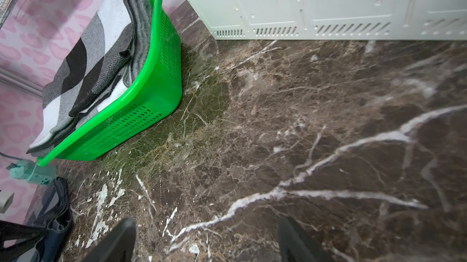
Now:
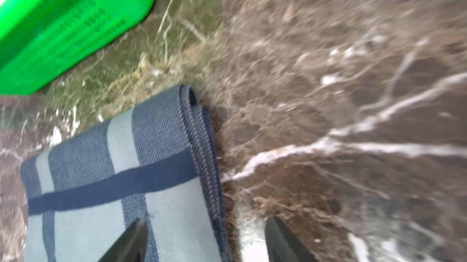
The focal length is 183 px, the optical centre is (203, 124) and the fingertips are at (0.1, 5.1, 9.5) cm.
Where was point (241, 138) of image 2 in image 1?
[226, 189]
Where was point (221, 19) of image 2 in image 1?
[217, 112]
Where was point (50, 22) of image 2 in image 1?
[119, 117]
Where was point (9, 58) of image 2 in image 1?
[91, 136]
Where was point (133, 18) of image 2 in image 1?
[166, 112]
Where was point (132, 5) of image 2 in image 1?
[166, 105]
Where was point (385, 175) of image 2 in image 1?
[314, 213]
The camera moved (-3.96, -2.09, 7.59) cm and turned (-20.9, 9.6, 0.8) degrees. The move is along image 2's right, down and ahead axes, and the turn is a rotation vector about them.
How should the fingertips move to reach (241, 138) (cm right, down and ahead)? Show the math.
In image 1: (226, 189)
Lens distortion: small
Without the rotation = (226, 189) rotated by (20.9, -9.6, -0.8) degrees = (195, 119)
Disparity in x = 195 - 241 = -46 px
Pixels from centre = 195 - 203 = -8 px
Depth = (focal length × move right - pixels from centre × move ahead) / disparity = (183 × (-3.96) - (-8) × 7.59) / (-46) = (-724.68 - (-60.72)) / (-46) = -663.96 / (-46) = 14.4 cm
Right of the camera = (x - centre x) × depth / focal length = (241 - 203) × 14.4 / 183 = 3.0 cm
Down from the camera = (y - centre y) × depth / focal length = (138 - 124) × 14.4 / 183 = 1.1 cm
Offset = (right, down, depth) - fingertips = (3.0, 1.1, 14.4) - (0.1, 5.1, 9.5) = (2.9, -4.0, 4.9) cm
Would the fingertips close on that exact spot? no
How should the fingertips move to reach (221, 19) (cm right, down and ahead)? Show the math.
In image 1: (217, 112)
Lens distortion: small
Without the rotation = (217, 112) rotated by (20.9, -9.6, -0.8) degrees = (185, 40)
Disparity in x = 185 - 221 = -36 px
Pixels from centre = 185 - 203 = -18 px
Depth = (focal length × move right - pixels from centre × move ahead) / disparity = (183 × (-3.96) - (-18) × 7.59) / (-36) = (-724.68 - (-136.62)) / (-36) = -588.06 / (-36) = 16.3 cm
Right of the camera ≈ 1.6 cm
Down from the camera ≈ -8.8 cm
Offset = (right, down, depth) - fingertips = (1.6, -8.8, 16.3) - (0.1, 5.1, 9.5) = (1.5, -13.9, 6.8) cm
Would the fingertips close on that exact spot? no
